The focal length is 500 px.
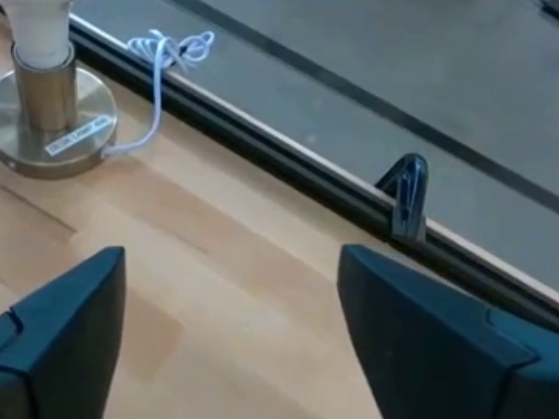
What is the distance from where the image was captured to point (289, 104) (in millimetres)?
1645

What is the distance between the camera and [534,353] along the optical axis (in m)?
0.070

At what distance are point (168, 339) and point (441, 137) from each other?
160.4 centimetres

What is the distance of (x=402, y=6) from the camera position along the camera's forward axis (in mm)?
2092

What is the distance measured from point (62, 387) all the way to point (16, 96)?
338 mm

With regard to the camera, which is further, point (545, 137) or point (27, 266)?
point (545, 137)

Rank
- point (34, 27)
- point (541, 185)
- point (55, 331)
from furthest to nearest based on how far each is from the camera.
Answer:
1. point (541, 185)
2. point (34, 27)
3. point (55, 331)

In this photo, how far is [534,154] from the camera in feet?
6.073

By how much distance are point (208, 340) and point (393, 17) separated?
1.970m

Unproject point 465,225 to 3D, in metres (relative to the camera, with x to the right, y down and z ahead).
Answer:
(0.536, 0.045, 1.602)

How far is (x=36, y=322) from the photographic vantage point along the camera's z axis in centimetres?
6.6

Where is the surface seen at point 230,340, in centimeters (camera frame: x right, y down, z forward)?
(-3.2, 8.3, 32.4)

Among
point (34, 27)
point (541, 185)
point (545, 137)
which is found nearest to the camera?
point (34, 27)

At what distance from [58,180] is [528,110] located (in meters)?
1.954

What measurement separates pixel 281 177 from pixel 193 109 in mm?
87

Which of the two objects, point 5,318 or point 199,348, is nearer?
point 5,318

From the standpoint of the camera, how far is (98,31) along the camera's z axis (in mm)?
412

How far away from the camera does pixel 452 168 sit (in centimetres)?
170.9

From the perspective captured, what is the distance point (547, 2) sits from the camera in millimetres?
2363

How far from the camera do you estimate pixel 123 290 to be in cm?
9.7

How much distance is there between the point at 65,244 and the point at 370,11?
1936mm

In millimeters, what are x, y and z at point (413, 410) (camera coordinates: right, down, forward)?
(21, 32, 86)
